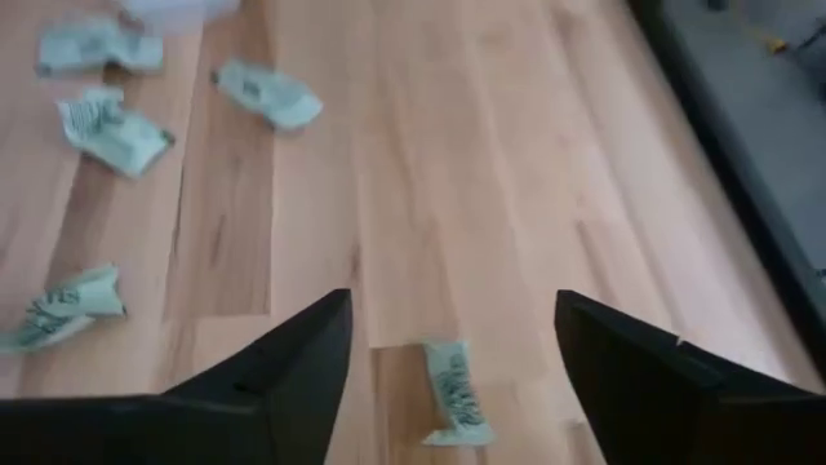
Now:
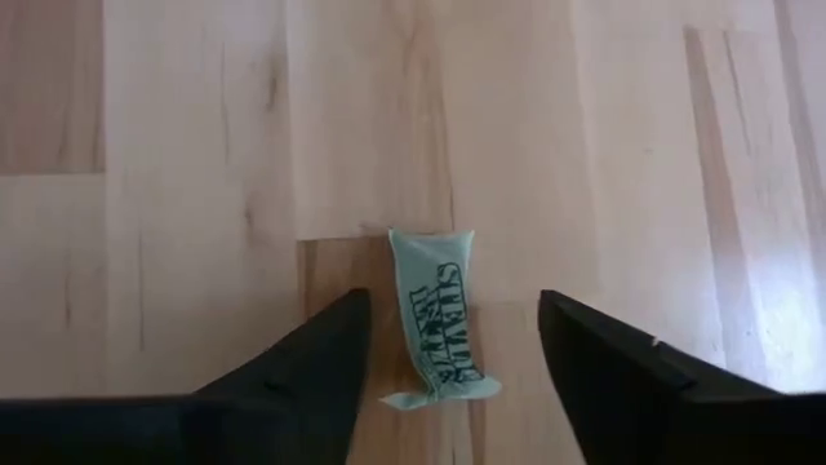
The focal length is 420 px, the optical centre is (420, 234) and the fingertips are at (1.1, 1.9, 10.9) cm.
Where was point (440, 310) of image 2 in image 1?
[454, 380]
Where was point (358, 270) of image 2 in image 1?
[405, 367]
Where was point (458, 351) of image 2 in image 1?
[468, 403]
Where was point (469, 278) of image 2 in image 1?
[470, 368]
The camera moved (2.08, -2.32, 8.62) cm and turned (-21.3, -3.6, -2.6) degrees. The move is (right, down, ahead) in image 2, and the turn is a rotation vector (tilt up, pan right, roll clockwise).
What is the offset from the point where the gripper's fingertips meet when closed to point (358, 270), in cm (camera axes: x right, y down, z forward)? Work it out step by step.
In image 1: (405, 367)
Lens distortion: small
Without the rotation = (405, 367) rotated by (21.3, 3.6, 2.6) degrees = (430, 206)
Parallax in x = 430 - 358 = 72 px
Pixels from centre = 430 - 420 = 10 px
Depth = (focal length × move right - pixels from centre × move ahead) / parallax = (420 × 2.08 - 10 × 8.62) / 72 = (873.6 - 86.2) / 72 = 787.4 / 72 = 10.9 cm
Right of the camera = (x - centre x) × depth / focal length = (358 - 420) × 10.9 / 420 = -1.6 cm
Down from the camera = (y - centre y) × depth / focal length = (270 - 234) × 10.9 / 420 = 0.9 cm
From the fingertips = (right, down, depth) - fingertips = (-1.6, 0.9, 10.9) - (1.1, 1.9, 10.9) = (-2.7, -1.0, 0.0) cm
Is that point where the fingertips would close? maybe
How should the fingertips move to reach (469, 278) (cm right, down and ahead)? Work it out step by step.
In image 1: (470, 368)
Lens distortion: small
Without the rotation = (470, 368) rotated by (21.3, 3.6, 2.6) degrees = (492, 211)
Parallax in y = 211 - 278 = -67 px
Pixels from centre = 211 - 234 = -23 px
Depth = (focal length × move down - pixels from centre × move ahead) / parallax = (420 × (-2.32) - (-23) × 8.62) / (-67) = (-974.4 - (-198.26)) / (-67) = -776.14 / (-67) = 11.6 cm
Right of the camera = (x - centre x) × depth / focal length = (469 - 420) × 11.6 / 420 = 1.4 cm
Down from the camera = (y - centre y) × depth / focal length = (278 - 234) × 11.6 / 420 = 1.2 cm
From the fingertips = (right, down, depth) - fingertips = (1.4, 1.2, 11.6) - (1.1, 1.9, 10.9) = (0.3, -0.7, 0.7) cm
Is that point where the fingertips would close? maybe
